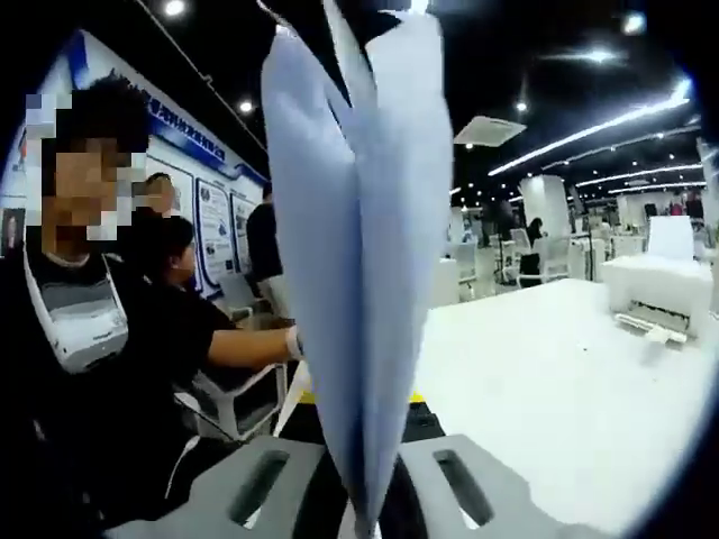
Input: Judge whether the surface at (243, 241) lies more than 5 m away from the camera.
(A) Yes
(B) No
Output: B
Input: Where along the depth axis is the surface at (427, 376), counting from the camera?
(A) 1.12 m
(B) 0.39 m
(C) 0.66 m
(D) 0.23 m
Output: B
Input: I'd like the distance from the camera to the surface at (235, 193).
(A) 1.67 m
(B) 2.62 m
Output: B
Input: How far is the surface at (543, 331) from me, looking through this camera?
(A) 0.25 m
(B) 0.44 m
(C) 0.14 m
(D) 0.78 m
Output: B
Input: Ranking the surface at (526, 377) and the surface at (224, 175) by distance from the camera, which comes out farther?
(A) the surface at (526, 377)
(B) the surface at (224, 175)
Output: B
